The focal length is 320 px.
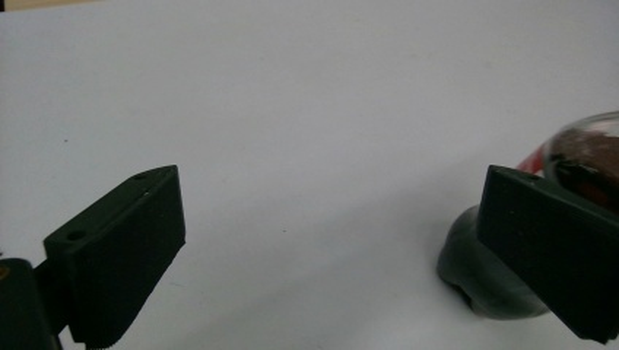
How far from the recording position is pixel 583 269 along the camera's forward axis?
6.7 centimetres

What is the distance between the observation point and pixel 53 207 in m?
0.190

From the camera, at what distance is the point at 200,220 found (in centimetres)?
19.6

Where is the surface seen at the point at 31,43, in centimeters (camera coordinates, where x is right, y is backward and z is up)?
(-23.4, -26.5, 11.2)

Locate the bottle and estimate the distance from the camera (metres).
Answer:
(584, 156), 0.108 metres

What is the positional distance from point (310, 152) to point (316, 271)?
8.8 cm

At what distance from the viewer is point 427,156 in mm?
244

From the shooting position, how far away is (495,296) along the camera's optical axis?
0.502 ft

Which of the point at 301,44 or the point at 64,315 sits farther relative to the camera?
the point at 301,44

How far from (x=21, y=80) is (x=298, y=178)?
0.226 meters

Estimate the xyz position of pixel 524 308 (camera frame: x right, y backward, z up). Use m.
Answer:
(0.101, -0.148, -0.063)

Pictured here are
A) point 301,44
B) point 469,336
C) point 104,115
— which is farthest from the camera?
point 301,44

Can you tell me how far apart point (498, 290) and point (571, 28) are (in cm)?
39.2

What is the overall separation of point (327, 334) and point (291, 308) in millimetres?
24

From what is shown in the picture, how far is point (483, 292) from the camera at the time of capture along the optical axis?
157 mm

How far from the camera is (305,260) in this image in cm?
19.0

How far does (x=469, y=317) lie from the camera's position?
0.182m

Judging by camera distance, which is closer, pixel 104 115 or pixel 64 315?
pixel 64 315
